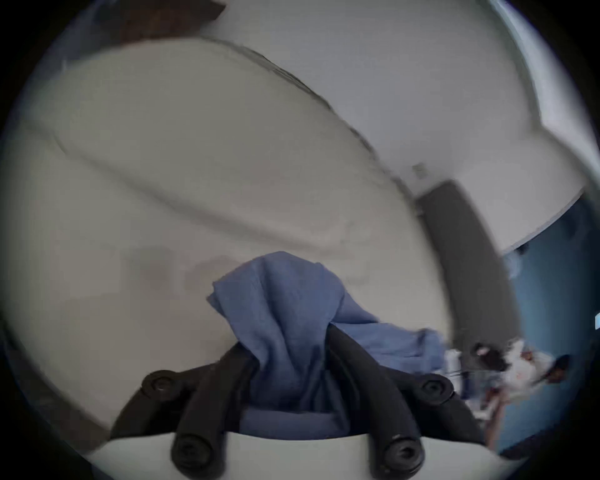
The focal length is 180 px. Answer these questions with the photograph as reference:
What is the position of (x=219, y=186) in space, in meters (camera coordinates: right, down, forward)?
(-0.104, -0.070, 0.208)

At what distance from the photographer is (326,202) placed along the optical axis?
0.357 meters

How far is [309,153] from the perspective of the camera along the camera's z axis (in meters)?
0.414

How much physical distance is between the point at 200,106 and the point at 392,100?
127.1cm

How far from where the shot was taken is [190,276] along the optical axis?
146mm

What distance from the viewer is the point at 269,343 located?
80 millimetres

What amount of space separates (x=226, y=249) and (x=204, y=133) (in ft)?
0.660

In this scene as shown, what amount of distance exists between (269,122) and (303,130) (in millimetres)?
145

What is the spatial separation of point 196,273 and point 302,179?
0.265 m

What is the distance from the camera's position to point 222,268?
171 mm

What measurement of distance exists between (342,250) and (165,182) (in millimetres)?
295

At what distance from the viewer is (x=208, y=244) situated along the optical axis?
0.561ft

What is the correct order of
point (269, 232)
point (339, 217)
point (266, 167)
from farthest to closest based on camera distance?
1. point (339, 217)
2. point (266, 167)
3. point (269, 232)

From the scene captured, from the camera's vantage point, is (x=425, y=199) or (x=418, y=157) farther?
(x=425, y=199)

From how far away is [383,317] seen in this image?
0.313m

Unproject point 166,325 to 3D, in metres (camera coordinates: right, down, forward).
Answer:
(-0.115, 0.072, 0.113)

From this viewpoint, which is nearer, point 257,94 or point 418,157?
point 257,94

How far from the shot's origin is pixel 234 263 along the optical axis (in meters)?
0.181

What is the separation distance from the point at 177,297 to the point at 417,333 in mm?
530

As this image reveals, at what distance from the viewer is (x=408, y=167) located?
1262mm

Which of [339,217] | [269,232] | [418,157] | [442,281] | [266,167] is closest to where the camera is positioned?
[269,232]

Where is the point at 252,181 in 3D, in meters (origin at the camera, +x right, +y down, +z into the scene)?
(-0.072, -0.089, 0.249)

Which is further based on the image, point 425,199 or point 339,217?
point 425,199
